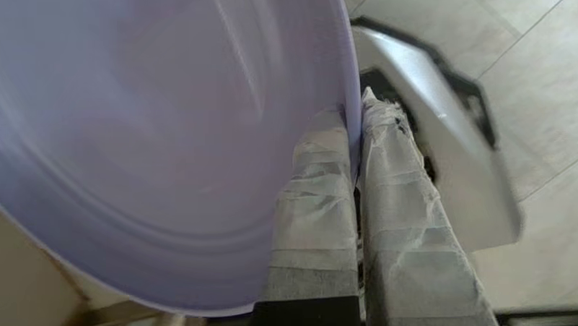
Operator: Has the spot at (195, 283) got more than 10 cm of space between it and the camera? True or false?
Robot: True.
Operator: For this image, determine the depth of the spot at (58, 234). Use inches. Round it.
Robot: Approximately 8 in.
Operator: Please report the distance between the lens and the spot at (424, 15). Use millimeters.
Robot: Approximately 1088 mm.
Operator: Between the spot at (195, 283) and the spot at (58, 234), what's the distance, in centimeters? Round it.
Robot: Approximately 7 cm.
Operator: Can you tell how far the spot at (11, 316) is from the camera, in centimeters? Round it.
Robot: Approximately 180 cm.
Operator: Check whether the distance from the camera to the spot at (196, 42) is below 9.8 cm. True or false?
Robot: False.
